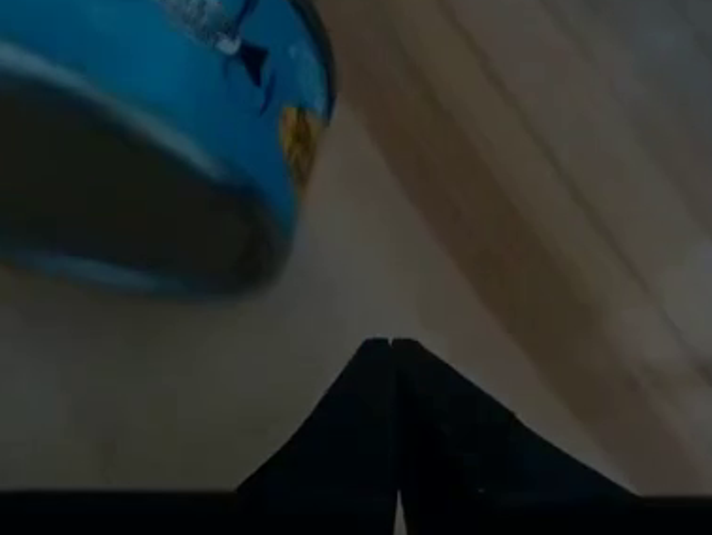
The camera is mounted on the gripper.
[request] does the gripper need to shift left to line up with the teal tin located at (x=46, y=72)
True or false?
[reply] true
